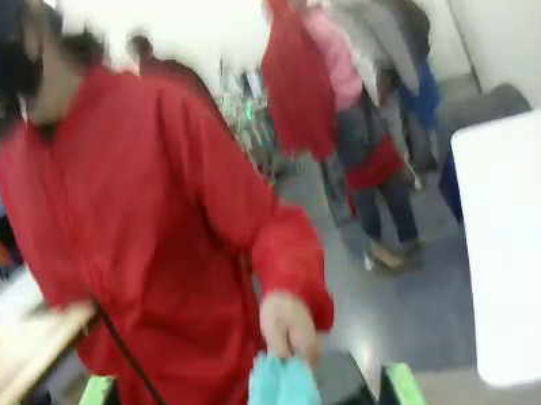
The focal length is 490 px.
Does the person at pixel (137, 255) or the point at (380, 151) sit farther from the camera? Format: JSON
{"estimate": "point at (380, 151)"}

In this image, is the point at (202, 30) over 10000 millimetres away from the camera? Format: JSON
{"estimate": false}

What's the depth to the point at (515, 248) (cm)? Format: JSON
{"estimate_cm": 87.9}

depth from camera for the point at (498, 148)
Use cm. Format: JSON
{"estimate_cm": 136.3}

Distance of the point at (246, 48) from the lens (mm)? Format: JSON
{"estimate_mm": 5778}

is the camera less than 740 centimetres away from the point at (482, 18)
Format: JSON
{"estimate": true}

